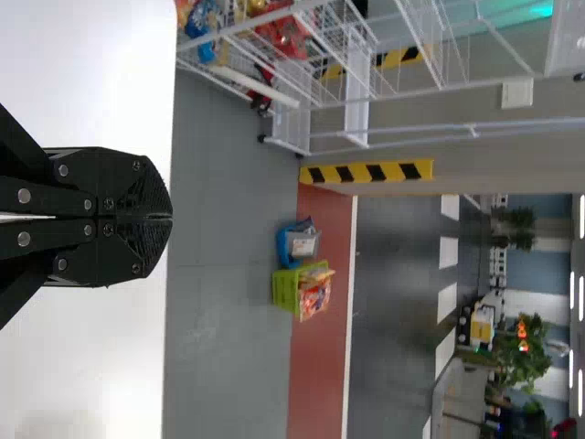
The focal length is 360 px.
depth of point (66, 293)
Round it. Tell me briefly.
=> The depth is 15 inches.
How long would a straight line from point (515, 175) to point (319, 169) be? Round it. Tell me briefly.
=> 40 inches or so.
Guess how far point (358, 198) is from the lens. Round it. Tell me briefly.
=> That's 122 inches.
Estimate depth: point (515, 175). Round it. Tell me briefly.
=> Depth: 66 inches.
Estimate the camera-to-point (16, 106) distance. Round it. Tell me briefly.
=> 13 inches, roughly.
